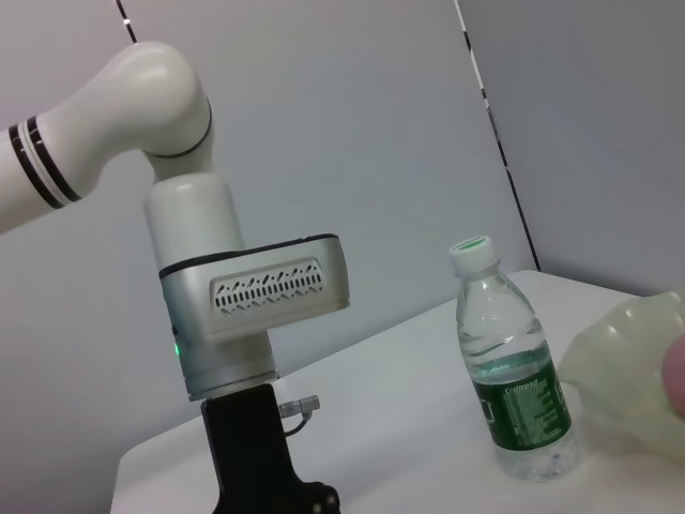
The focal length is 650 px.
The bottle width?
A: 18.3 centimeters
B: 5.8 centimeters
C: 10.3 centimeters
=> B
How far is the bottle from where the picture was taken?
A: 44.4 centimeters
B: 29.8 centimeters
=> A
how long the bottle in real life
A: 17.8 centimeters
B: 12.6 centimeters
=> A
